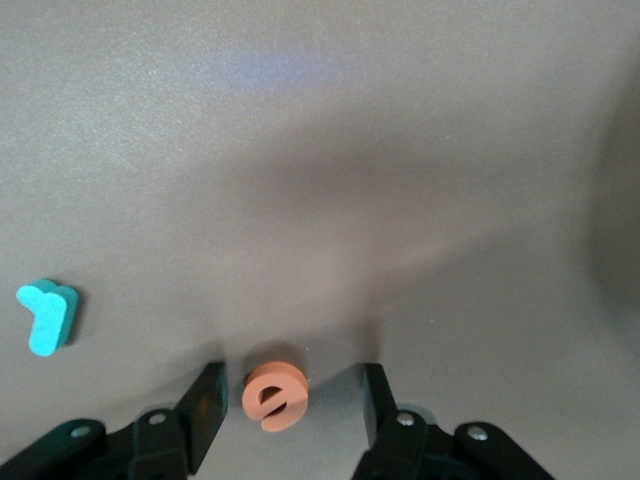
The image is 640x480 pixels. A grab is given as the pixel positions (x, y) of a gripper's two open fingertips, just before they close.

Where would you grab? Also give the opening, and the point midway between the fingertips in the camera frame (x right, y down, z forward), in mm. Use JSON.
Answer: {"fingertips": [[5, 312], [110, 310]], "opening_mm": 38, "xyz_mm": [-97, 26, 140]}

